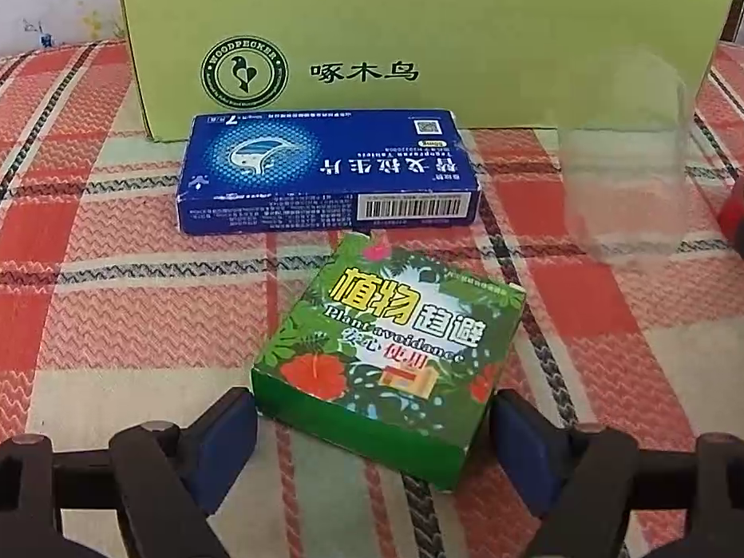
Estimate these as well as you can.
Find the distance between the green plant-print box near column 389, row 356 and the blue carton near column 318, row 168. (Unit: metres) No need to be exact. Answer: Approximately 0.09 metres.
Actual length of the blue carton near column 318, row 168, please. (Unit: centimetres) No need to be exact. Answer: Best guess, 11 centimetres.
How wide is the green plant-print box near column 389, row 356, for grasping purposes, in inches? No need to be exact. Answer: Looks like 2 inches.
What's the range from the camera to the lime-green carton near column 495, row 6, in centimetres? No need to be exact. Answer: Around 22 centimetres.
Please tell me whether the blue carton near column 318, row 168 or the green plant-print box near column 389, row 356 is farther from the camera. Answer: Probably the blue carton.
